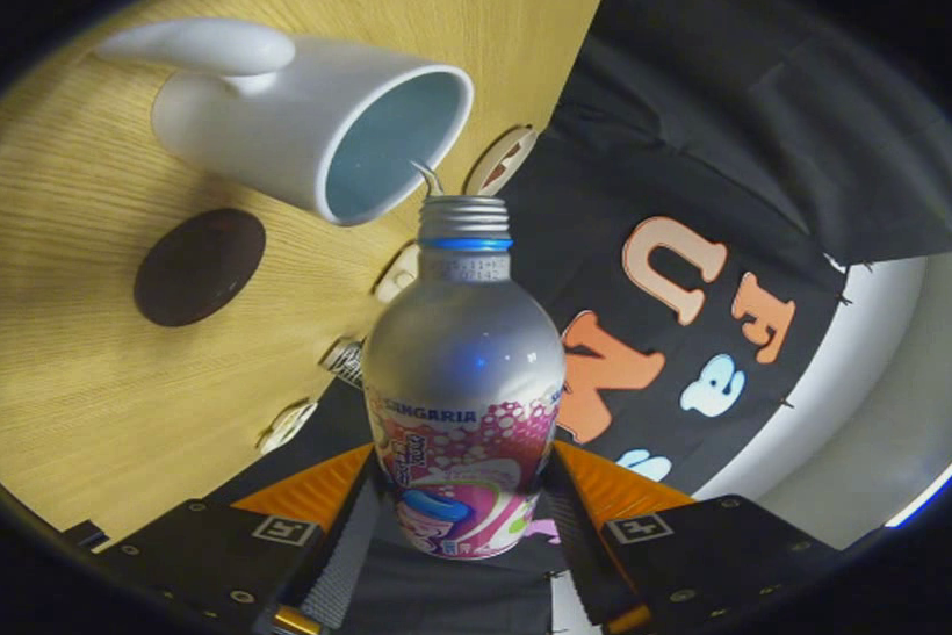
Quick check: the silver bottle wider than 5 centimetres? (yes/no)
Yes
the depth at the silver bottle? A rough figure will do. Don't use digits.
Ten centimetres
